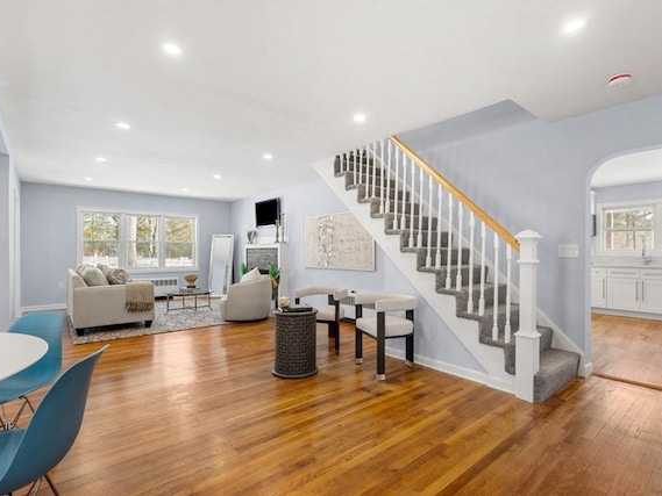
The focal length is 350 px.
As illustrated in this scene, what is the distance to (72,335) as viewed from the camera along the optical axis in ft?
16.4

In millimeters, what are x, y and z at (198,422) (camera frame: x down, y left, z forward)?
(1220, 923, 2465)

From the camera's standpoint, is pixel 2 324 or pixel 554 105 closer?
pixel 554 105

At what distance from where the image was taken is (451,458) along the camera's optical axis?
1964 millimetres

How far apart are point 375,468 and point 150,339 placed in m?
3.92

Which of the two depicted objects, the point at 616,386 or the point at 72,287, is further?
the point at 72,287

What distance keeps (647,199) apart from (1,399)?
852 cm

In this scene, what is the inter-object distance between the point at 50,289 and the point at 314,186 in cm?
581

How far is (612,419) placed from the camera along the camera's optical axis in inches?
93.4

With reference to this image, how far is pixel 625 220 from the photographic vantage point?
248 inches

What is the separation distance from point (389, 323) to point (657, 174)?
5.49m

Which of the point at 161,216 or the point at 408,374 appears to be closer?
the point at 408,374

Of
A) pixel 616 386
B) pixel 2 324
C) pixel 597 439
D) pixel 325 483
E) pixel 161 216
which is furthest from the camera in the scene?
pixel 161 216

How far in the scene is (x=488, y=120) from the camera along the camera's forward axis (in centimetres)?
363

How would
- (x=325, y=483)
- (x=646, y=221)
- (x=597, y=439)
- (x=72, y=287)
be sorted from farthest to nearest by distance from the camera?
(x=646, y=221)
(x=72, y=287)
(x=597, y=439)
(x=325, y=483)

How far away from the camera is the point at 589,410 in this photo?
2.52m

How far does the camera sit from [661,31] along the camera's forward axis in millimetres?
1969

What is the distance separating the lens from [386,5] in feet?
6.05

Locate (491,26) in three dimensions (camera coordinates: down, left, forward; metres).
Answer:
(-1.29, -0.93, 1.97)

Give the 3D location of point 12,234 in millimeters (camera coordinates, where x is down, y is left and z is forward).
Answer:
(-180, 4106, 4648)

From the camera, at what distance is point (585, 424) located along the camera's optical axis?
7.60 feet

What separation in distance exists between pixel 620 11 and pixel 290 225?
6.14m

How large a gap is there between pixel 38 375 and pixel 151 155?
146 inches
